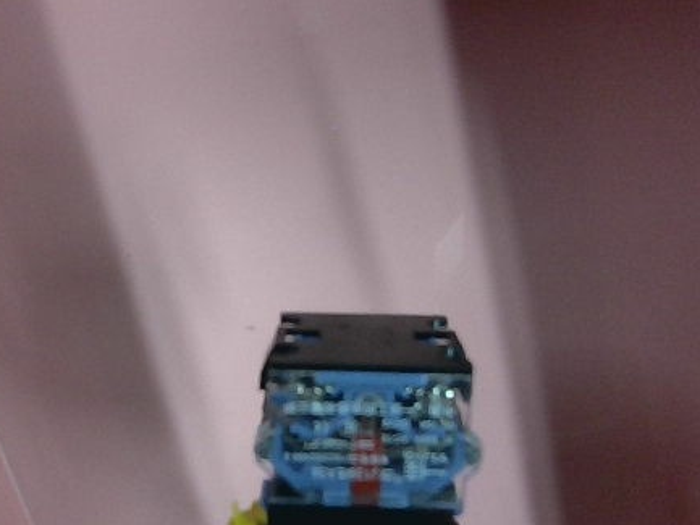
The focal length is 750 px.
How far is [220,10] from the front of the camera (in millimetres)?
197

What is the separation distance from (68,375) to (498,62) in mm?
153

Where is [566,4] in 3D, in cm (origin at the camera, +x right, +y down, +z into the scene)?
(5.5, -6.6, 20.0)

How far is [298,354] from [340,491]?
0.076 feet

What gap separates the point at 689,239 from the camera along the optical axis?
0.22 m

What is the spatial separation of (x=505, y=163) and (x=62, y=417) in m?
0.15

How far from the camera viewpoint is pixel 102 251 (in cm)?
21.3

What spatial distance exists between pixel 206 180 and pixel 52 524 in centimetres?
12.6

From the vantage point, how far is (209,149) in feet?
0.68

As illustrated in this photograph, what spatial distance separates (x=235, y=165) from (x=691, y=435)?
158 mm

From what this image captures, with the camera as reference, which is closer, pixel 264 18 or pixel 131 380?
pixel 264 18

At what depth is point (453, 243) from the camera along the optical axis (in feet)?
0.71

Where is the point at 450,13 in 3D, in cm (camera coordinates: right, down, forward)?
(2.6, -6.4, 20.0)

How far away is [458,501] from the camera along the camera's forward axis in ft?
0.39

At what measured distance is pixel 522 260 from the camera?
21.8cm

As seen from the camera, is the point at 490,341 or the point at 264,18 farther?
the point at 490,341

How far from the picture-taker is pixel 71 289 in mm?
215

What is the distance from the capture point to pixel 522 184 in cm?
21.2

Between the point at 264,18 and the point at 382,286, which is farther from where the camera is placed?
the point at 382,286

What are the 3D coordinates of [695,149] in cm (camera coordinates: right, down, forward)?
(9.2, -3.0, 20.9)

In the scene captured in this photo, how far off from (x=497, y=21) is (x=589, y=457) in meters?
0.13
